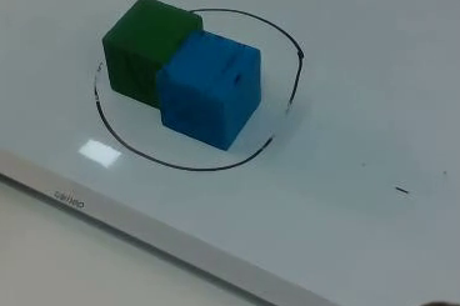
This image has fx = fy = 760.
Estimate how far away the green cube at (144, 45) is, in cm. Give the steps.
Real size ≈ 6.7 cm
Endpoints: (119, 92), (167, 5)
Apparent size = √((167 - 119)² + (92 - 5)²) = 99 px
Distance from the camera = focal length · real size / apparent size = 760 · 6.7 / 99 = 51.4 cm
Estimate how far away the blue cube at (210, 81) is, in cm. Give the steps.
Real size ≈ 6.7 cm
Endpoints: (189, 135), (228, 39)
Apparent size = √((228 - 189)² + (135 - 39)²) = 104 px
Distance from the camera = focal length · real size / apparent size = 760 · 6.7 / 104 = 49.0 cm
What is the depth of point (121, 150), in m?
0.503
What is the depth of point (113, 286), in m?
0.440
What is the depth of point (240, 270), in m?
0.438
